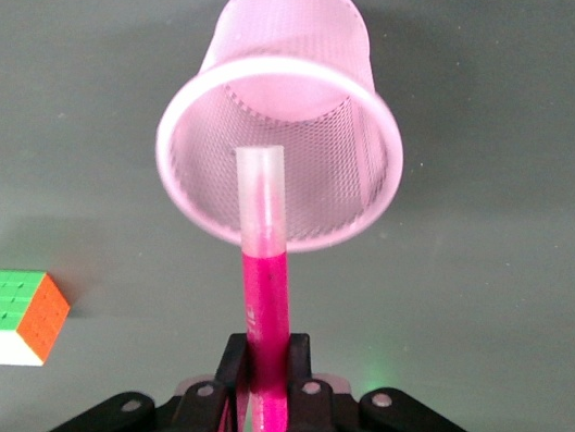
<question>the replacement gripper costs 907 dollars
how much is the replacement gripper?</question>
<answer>907 dollars</answer>
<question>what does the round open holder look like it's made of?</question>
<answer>pink mesh, probably metal</answer>
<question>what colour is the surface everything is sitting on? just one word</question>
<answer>grey</answer>
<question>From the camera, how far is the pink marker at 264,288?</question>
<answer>14.3 cm</answer>
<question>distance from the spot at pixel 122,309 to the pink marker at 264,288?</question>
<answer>32.1 cm</answer>
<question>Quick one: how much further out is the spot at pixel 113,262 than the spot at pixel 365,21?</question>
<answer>15.4 cm</answer>
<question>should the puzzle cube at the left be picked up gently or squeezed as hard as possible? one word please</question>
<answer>gently</answer>
